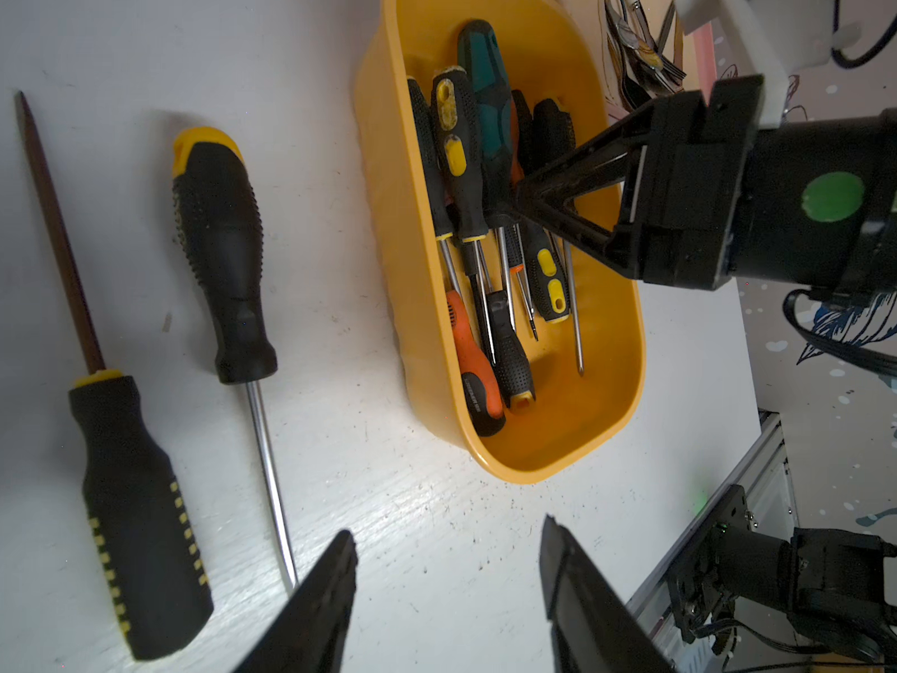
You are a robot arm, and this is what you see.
<question>In which lateral direction, left or right, does the storage box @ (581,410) sit relative to the gripper?
[a] left
[b] right</question>
<answer>b</answer>
<question>Where does the screwdriver @ (136,512) sit laterally compared with the fingertips?
[a] left by 10 cm
[b] right by 10 cm</question>
<answer>a</answer>
<question>By how much should the gripper move forward to bring its tips level with the screwdriver @ (136,512)?
[a] 2 cm
[b] 1 cm</question>
<answer>a</answer>
<question>how far in front of the tool tip is the storage box, along the approach
[a] 23 cm
[b] 38 cm
[c] 8 cm
[d] 13 cm</question>
<answer>d</answer>
